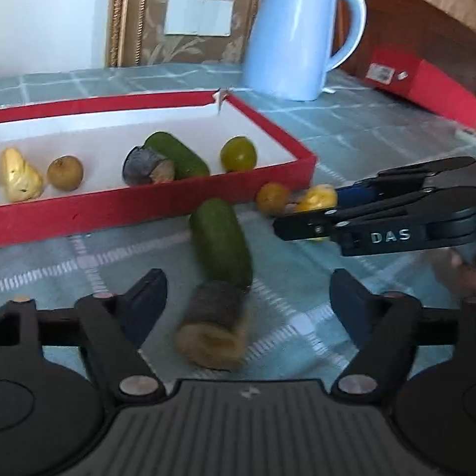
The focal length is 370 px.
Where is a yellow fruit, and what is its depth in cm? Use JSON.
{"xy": [317, 198], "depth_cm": 26.1}
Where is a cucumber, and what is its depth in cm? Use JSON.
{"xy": [220, 248], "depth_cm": 21.8}
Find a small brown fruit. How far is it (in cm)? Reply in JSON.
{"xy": [273, 198], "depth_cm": 29.3}
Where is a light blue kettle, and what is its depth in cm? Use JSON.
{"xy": [302, 35], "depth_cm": 60.2}
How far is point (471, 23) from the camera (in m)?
1.886
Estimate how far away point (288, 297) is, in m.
0.228
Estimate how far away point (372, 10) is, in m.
1.093
